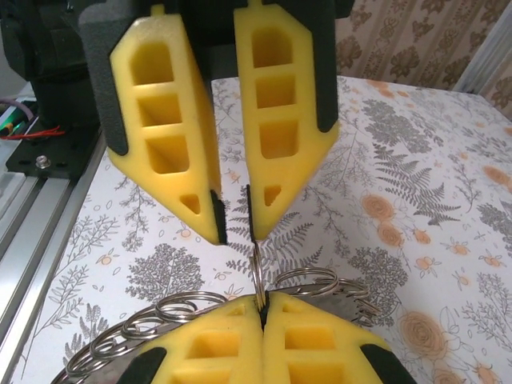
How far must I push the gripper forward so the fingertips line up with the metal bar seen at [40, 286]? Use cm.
12.1 cm

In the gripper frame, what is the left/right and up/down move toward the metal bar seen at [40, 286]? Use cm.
17.2 cm to the left, 9.8 cm down

